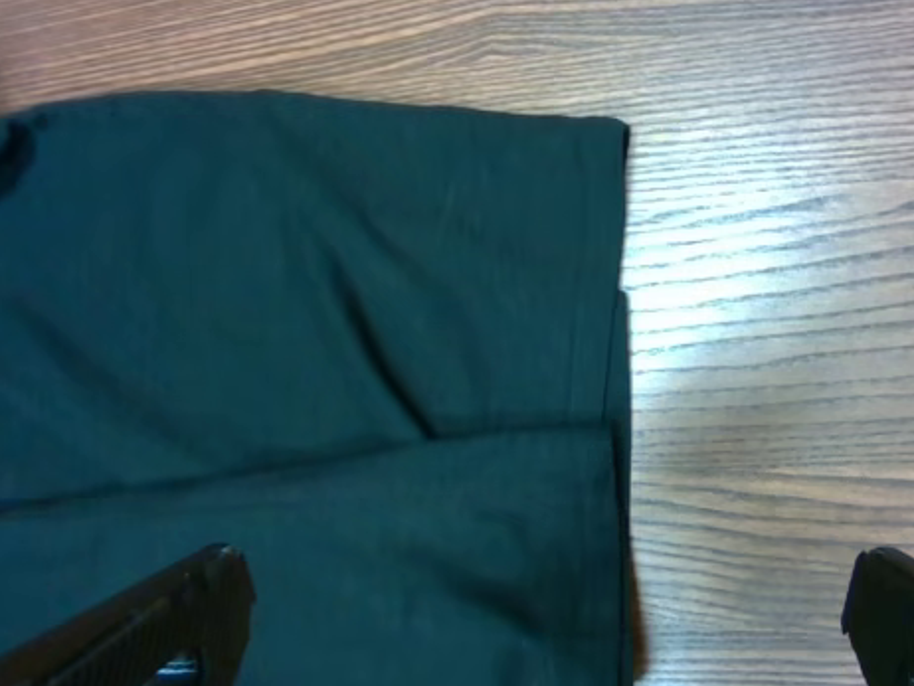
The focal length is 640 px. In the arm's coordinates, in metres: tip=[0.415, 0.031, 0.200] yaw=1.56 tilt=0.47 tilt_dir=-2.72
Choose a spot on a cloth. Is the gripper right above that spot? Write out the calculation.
Cloth: at (274, 348)
Spot straight below the gripper: (643, 418)
Offset right in the image ≈ -0.193 m
Offset up in the image ≈ 0.029 m
Image right, in the arm's axes = (cos(yaw), sin(yaw)) = (cos(1.56), sin(1.56)) = (0.011, 1.000)
Image up, in the arm's axes = (-sin(yaw), cos(yaw)) = (-1.000, 0.011)
Move = offset right × image right + offset up × image up = -0.193 × (0.011, 1.000) + 0.029 × (-1.000, 0.011) = (-0.031, -0.193) m
New position = tip + move = (0.415, 0.031) + (-0.031, -0.193) = (0.384, -0.162) m
Length of the move = √((-0.031)² + (-0.193)²) = 0.195 m
Lined up (within 0.02 m)? 0.195 ≥ 0.02, so no
